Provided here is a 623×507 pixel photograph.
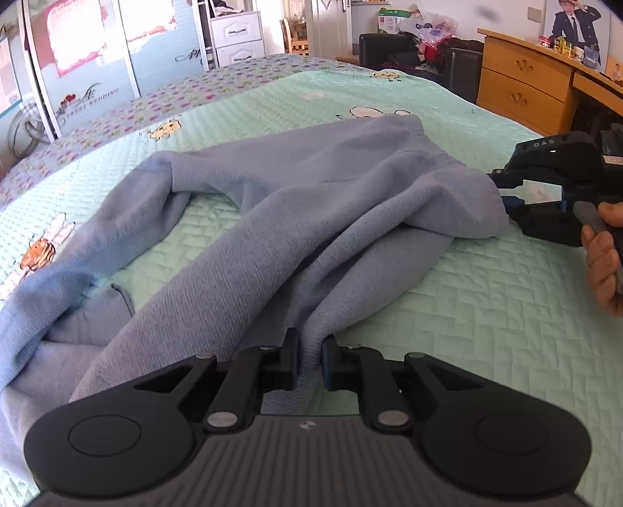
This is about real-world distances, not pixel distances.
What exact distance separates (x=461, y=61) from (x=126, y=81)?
2.071 meters

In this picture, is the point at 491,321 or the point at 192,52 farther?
the point at 192,52

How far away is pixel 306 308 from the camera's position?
0.161 m

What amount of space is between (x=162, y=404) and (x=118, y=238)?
230 millimetres

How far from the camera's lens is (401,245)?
18.5cm

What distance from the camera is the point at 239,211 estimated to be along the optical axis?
0.278m

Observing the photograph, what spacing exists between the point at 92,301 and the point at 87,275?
27mm

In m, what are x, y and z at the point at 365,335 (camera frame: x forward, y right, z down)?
(0.164, 0.035, 0.041)

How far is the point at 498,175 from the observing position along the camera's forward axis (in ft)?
0.684

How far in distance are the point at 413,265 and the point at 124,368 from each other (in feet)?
0.596

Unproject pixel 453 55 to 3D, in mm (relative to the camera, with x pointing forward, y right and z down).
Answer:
(845, 603, -855)

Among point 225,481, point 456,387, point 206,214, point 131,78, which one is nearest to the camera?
point 225,481

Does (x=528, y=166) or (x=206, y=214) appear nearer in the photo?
(x=528, y=166)

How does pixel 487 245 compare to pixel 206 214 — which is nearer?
pixel 487 245

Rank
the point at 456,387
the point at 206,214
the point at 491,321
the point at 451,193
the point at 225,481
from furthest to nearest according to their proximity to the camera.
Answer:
the point at 206,214, the point at 451,193, the point at 491,321, the point at 456,387, the point at 225,481

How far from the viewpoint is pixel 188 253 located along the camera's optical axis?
0.802 feet

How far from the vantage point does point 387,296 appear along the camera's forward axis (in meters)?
0.168

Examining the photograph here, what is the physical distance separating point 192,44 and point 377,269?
89.94 inches

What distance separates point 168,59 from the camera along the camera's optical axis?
1536 millimetres

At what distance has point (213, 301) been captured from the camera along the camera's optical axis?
14.1 centimetres

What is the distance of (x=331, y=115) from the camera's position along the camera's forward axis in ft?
1.461

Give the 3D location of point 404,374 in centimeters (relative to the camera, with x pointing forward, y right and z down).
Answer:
(8.9, 3.3, 3.7)

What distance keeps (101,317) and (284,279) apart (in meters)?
0.169
